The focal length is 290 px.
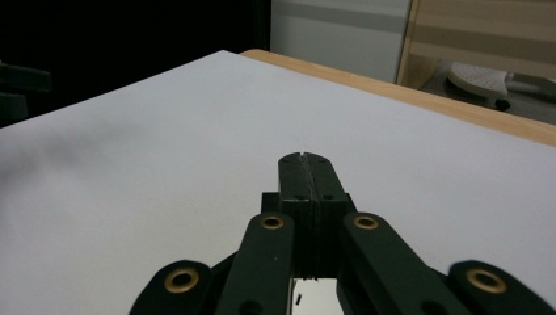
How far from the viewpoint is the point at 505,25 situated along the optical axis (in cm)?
111.2

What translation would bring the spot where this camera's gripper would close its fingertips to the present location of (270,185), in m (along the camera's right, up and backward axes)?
(-0.016, -0.024, -0.199)

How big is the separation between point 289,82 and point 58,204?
15.21 inches

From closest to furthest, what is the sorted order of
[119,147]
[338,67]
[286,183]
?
[286,183]
[119,147]
[338,67]

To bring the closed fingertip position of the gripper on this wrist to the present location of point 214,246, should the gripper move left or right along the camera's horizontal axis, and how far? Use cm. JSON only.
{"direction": "left", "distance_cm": 6.5}

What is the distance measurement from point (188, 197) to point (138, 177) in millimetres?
78

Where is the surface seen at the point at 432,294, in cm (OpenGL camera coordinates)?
(2.7, -2.4, -4.9)

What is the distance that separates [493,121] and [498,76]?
158.4 cm

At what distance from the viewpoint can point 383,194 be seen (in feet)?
0.954

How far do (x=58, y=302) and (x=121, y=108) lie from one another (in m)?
0.340

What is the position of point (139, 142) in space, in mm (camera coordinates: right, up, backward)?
(-192, 21, -395)

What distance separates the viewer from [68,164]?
0.365m

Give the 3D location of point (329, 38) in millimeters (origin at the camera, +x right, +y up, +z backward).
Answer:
(290, 657, -1577)

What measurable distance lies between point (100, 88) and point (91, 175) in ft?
2.928

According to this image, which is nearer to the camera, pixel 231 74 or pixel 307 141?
pixel 307 141

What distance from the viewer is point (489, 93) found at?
1.540 m

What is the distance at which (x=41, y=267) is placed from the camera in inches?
9.80

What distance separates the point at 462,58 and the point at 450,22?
0.163m

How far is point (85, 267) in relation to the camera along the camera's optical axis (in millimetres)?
246

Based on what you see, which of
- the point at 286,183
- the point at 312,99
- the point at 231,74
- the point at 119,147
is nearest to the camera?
the point at 286,183

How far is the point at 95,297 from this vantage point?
224 mm

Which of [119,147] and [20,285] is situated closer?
[20,285]

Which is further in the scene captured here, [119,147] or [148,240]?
[119,147]

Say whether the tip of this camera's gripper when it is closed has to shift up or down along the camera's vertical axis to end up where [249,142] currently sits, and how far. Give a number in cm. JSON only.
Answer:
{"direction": "up", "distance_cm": 2.6}

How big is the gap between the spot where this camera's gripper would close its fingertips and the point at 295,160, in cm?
0.7

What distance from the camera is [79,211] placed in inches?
11.72

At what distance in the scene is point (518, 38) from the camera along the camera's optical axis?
3.630ft
